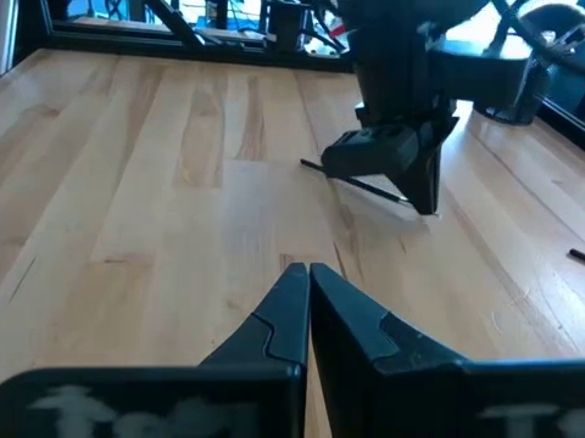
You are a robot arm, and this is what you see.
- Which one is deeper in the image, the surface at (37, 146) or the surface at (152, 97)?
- the surface at (152, 97)
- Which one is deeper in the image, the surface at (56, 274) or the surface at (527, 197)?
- the surface at (527, 197)
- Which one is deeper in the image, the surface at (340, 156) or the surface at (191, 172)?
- the surface at (191, 172)
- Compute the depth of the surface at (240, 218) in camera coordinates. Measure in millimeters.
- 316 millimeters
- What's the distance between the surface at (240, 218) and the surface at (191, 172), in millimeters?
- 76 millimeters
